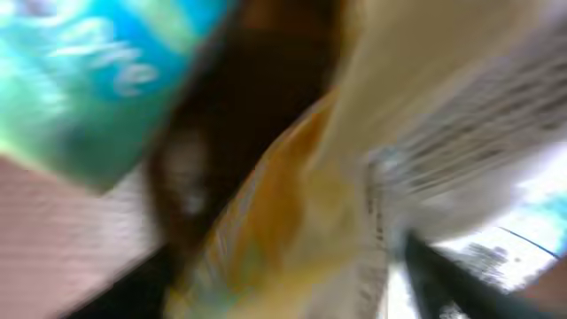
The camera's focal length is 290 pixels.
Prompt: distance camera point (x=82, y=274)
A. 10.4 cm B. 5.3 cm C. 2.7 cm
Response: A. 10.4 cm

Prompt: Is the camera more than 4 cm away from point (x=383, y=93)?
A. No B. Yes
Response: B. Yes

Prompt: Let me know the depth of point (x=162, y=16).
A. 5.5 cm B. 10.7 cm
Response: A. 5.5 cm

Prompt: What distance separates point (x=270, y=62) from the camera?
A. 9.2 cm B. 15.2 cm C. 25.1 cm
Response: A. 9.2 cm

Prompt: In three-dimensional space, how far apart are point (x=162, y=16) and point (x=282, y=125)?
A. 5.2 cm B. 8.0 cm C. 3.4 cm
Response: A. 5.2 cm

